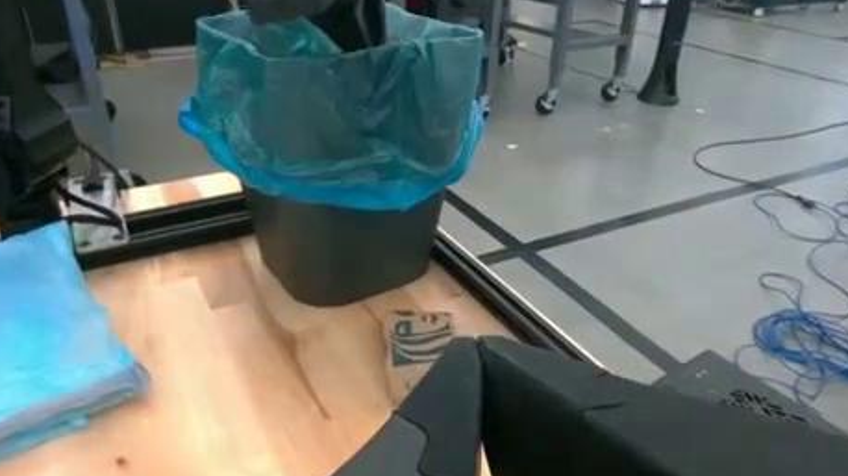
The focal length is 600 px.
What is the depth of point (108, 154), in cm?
269.6
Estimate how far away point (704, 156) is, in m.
3.00
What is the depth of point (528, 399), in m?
0.08
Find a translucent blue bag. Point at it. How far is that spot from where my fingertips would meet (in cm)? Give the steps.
Where the fingertips would meet: pixel (475, 357), depth ≈ 10.9 cm
Translucent blue bag: pixel (337, 128), depth ≈ 45.3 cm
Forward = object depth - fingertip depth = 45.3 - 10.9 = 34.4 cm
Right of the fingertips ≈ -7.0 cm
Down from the fingertips ≈ -11.4 cm
Distance = √(forward² + right² + down²) = √(34.4² + (-7.0)² + (-11.4)²) = 36.9 cm
